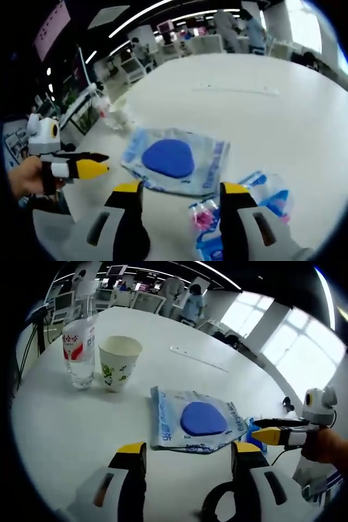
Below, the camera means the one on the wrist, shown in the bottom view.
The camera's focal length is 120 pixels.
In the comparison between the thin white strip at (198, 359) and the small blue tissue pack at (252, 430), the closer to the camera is the small blue tissue pack.
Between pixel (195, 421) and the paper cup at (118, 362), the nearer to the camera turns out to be the paper cup at (118, 362).
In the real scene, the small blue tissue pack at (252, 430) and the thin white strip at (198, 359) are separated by 12 inches, point to point.
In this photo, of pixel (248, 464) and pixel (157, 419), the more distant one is pixel (157, 419).
